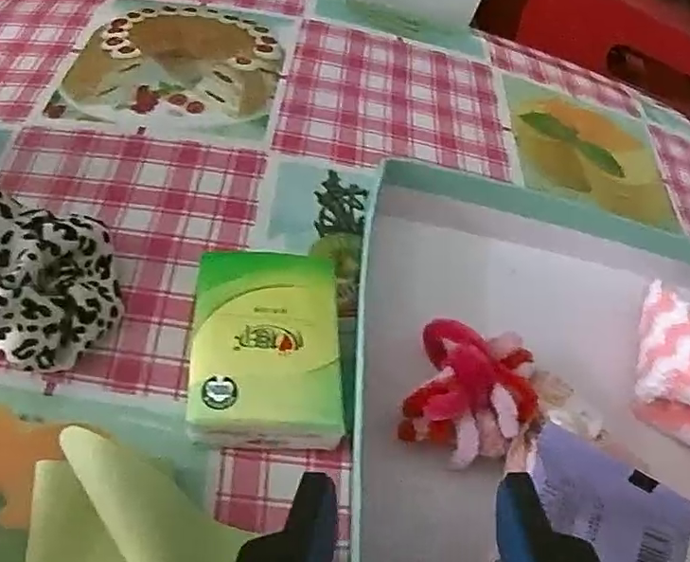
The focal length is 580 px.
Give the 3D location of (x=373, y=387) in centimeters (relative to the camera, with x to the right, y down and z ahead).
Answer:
(1.0, 3.7, 20.0)

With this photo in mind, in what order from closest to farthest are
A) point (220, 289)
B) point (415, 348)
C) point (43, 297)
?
point (43, 297) < point (220, 289) < point (415, 348)

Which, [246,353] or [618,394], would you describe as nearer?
[246,353]

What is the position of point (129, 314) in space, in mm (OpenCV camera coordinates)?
(-78, 10, 199)

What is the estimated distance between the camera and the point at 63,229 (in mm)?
181

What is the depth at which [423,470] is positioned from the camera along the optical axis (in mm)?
185

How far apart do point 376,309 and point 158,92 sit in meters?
0.16

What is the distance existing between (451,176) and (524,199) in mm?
35

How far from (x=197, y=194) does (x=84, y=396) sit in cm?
9.9

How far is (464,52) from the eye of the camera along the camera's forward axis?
0.35m

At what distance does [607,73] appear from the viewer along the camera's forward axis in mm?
467

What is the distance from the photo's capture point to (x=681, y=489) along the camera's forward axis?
0.20 metres

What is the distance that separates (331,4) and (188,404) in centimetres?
28.7

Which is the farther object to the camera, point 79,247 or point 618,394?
point 618,394

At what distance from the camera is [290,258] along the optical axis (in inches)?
7.85

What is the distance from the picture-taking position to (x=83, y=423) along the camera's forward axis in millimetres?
172

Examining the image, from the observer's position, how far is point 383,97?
306mm

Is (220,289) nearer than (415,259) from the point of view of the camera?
Yes

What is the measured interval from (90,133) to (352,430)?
183 mm

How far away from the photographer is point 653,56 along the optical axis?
1.507 ft

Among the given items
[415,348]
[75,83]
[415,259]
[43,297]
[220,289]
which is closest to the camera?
[43,297]

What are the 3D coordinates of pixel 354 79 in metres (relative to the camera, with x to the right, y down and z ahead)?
(0.003, -0.112, 0.309)

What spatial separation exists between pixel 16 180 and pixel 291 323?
14.8cm
